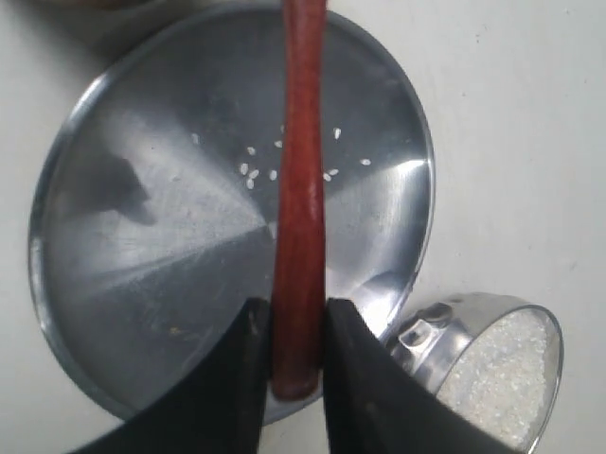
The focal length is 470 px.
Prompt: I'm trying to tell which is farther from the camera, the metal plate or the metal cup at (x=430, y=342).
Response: The metal cup

